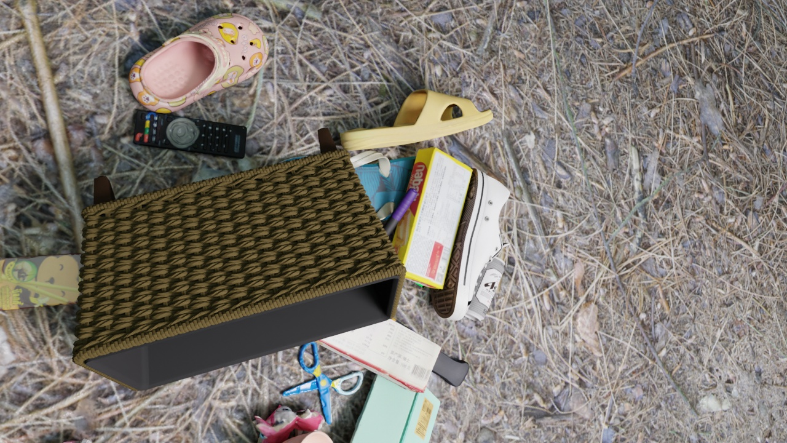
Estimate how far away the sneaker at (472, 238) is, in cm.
91.1
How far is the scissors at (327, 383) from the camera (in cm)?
82.2
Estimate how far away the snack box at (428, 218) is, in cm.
86.8
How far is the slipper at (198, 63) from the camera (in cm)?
73.7
